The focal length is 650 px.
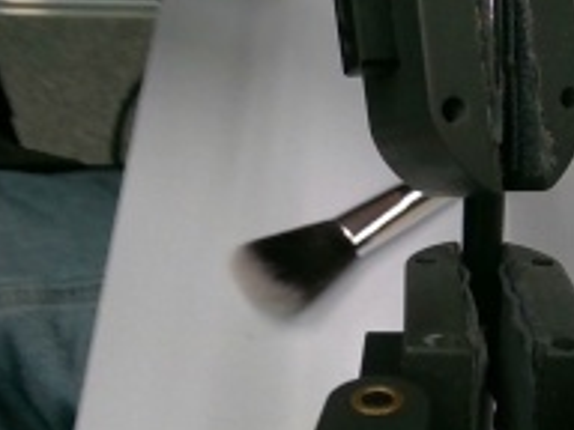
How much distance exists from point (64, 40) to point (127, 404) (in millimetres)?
1107

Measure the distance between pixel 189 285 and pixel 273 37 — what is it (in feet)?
0.353

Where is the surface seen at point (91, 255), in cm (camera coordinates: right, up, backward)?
(-8.7, -1.9, -32.0)

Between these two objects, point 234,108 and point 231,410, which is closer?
point 231,410

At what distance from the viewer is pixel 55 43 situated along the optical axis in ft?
3.908

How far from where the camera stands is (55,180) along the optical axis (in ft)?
1.199

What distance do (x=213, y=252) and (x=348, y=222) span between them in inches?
1.74

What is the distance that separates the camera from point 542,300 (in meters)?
0.081

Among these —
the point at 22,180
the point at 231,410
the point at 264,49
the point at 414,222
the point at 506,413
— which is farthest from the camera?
the point at 22,180

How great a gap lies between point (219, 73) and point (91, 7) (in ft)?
3.520

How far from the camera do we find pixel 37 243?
322 mm

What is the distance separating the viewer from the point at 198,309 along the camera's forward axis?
0.663ft

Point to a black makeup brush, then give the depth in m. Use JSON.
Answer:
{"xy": [294, 267], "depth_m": 0.189}

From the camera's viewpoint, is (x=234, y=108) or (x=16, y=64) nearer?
(x=234, y=108)

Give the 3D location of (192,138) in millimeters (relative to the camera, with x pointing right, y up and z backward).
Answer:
(-31, 26, -237)

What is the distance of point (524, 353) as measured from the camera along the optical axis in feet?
0.245

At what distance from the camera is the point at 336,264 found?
19.3 cm

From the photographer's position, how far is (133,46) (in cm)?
117.4
